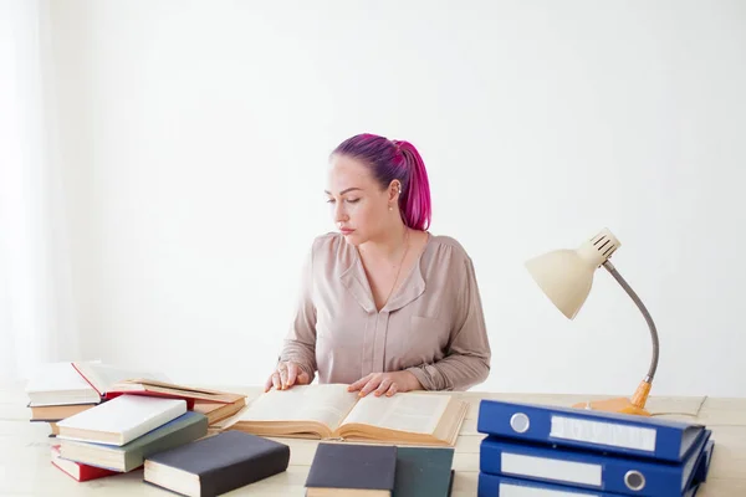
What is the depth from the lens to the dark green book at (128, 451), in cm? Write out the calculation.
Opposite edges: (62, 457), (208, 426)
Real size across the line of sight ~ 27.0 cm
Apparent size = sqrt((208 - 62)**2 + (457 - 426)**2) = 149 px
Focal length ~ 860 px
Depth = focal length * real size / apparent size = 860 * 27.0 / 149 = 155.8 cm
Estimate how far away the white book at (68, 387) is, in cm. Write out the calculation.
Opposite edges: (27, 396), (98, 392)
Real size across the line of sight ~ 14.9 cm
Apparent size = sqrt((98 - 27)**2 + (396 - 392)**2) = 71 px
Depth = focal length * real size / apparent size = 860 * 14.9 / 71 = 180.5 cm
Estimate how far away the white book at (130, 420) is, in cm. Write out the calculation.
Opposite edges: (57, 436), (186, 403)
Real size across the line of sight ~ 24.9 cm
Apparent size = sqrt((186 - 57)**2 + (436 - 403)**2) = 133 px
Depth = focal length * real size / apparent size = 860 * 24.9 / 133 = 161.0 cm
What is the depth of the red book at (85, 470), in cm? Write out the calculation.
Opposite edges: (53, 445), (115, 474)
Real size across the line of sight ~ 12.7 cm
Apparent size = sqrt((115 - 53)**2 + (474 - 445)**2) = 68 px
Depth = focal length * real size / apparent size = 860 * 12.7 / 68 = 160.6 cm
